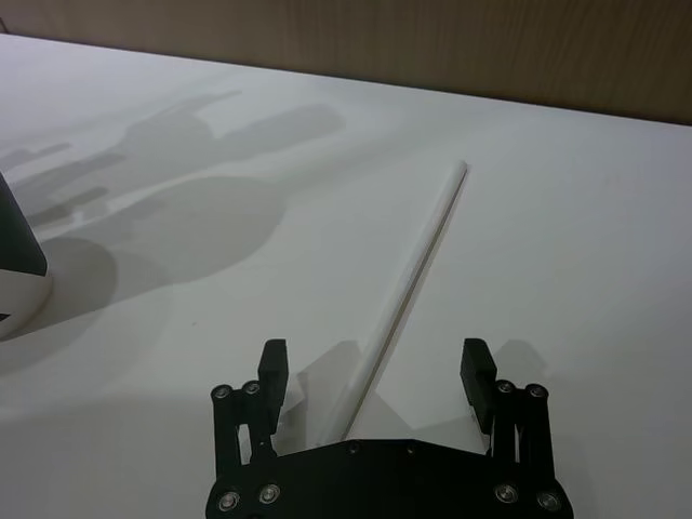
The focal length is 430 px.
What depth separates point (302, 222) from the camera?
260mm

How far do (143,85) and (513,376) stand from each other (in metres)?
0.410

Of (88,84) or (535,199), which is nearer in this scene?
(535,199)

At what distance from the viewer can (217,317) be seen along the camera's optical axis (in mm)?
210

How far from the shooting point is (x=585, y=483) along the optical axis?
15.4cm

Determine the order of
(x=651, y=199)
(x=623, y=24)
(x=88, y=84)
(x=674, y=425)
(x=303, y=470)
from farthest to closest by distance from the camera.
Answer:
(x=88, y=84) → (x=623, y=24) → (x=651, y=199) → (x=674, y=425) → (x=303, y=470)

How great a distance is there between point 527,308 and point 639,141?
204 mm

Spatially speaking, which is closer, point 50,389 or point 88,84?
point 50,389

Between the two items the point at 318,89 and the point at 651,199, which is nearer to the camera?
the point at 651,199

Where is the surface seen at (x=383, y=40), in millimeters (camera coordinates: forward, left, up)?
(372, -31, 193)

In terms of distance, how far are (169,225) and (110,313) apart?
67 mm

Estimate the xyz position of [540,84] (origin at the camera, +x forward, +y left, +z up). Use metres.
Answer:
(0.351, -0.160, 0.146)

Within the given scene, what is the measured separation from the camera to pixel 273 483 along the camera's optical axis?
106 mm

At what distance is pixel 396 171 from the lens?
0.296m

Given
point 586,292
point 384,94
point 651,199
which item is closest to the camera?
point 586,292

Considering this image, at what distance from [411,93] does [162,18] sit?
0.274m

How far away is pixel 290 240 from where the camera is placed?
0.816 ft

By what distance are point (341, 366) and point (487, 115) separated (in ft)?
0.846

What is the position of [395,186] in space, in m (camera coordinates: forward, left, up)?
(0.284, -0.031, 0.049)

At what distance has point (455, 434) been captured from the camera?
0.168 m

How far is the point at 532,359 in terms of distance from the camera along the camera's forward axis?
19.1 cm

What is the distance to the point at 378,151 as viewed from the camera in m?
0.313

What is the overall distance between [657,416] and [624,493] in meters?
0.039
